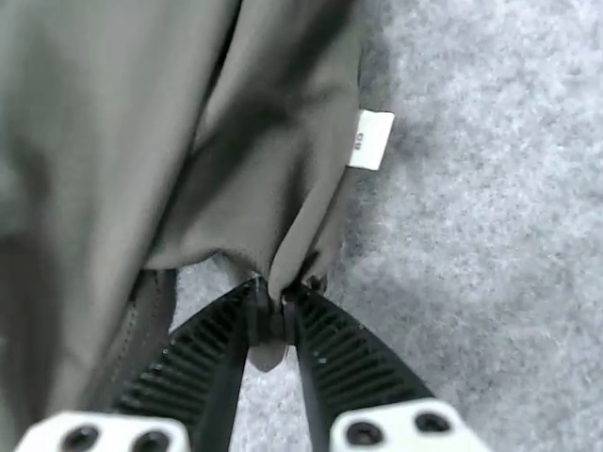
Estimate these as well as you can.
Query: Okay, the surface at 59,202 versus the surface at 351,370: which one's closer to the camera?
Result: The surface at 351,370.
Query: When you look at this picture and think about how far things are from the camera, which would you say is nearer, the surface at 159,372 or the surface at 62,318?
Result: The surface at 159,372.
Query: Which has the larger distance to the camera, the surface at 175,340 or the surface at 137,69?
Result: The surface at 137,69.
Query: Under 240 mm from the camera, the surface at 188,204? (Y/N)
Result: Y.
Query: How distant is the surface at 175,340 from the surface at 137,69? Measure in millimetres. Roughly is fine.
Result: 92 mm.
Query: how far between the surface at 62,318 and the surface at 351,370
Measure in millimetres. Roughly is fine.
Result: 118 mm.
